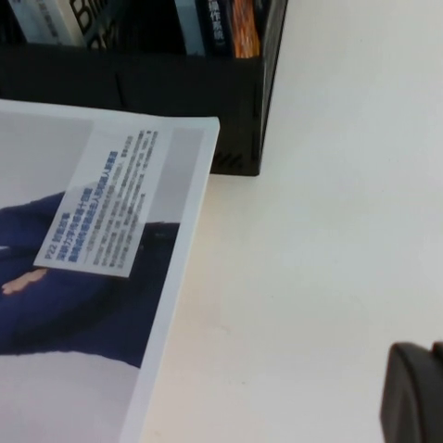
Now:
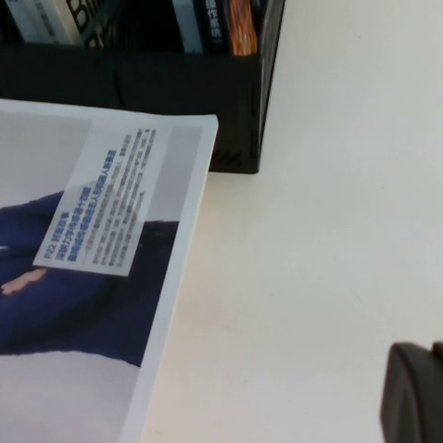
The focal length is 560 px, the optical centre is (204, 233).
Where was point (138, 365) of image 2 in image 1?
[138, 366]
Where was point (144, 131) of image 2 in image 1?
[145, 132]
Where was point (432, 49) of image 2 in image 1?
[433, 53]
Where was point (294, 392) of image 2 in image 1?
[293, 394]
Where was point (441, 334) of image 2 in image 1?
[441, 334]
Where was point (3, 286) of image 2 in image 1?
[3, 286]
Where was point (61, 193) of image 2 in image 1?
[62, 193]
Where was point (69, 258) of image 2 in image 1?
[70, 258]
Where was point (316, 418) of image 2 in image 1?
[315, 421]
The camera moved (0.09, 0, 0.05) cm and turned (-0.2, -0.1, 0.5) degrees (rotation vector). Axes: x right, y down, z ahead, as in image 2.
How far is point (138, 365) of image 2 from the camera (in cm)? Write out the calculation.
Same point in image 1: (138, 366)
Lens distortion: small
Without the rotation = (138, 366) rotated by (0.2, 0.1, -0.5) degrees = (140, 364)
Disparity in x = 140 - 138 = 2 px, too small to triangulate
Depth ~ 25.1 cm
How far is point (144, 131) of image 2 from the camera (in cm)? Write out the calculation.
Same point in image 1: (145, 132)
Lens distortion: small
Without the rotation = (145, 132) rotated by (0.2, 0.1, -0.5) degrees = (145, 131)
Disparity in x = 145 - 144 = 1 px, too small to triangulate
Depth ~ 33.9 cm
